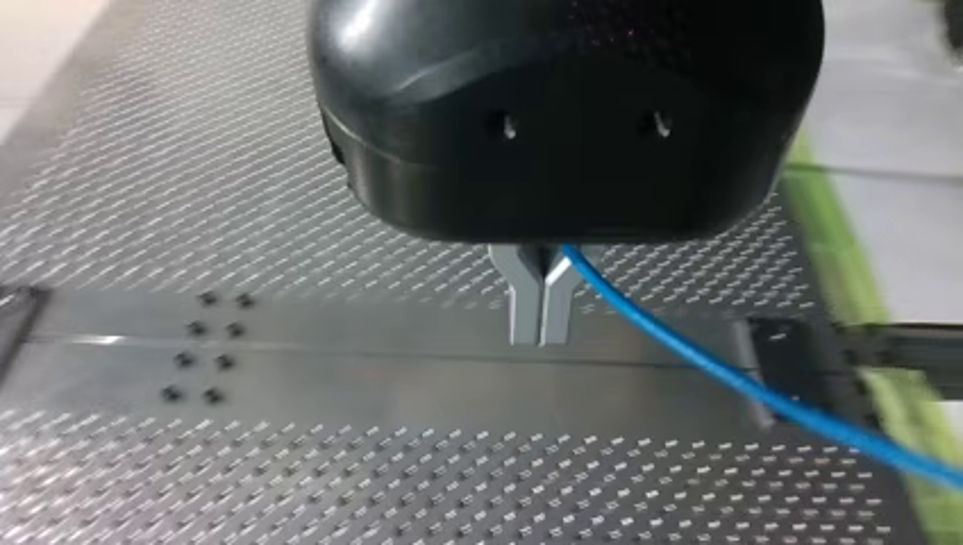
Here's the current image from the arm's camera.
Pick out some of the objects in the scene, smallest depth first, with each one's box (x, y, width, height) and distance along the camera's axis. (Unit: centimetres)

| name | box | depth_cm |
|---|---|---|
| green tape | [861, 370, 102, 175] | 53.6 |
| black metal bracket | [838, 325, 125, 75] | 58.3 |
| green tape | [784, 136, 104, 189] | 62.6 |

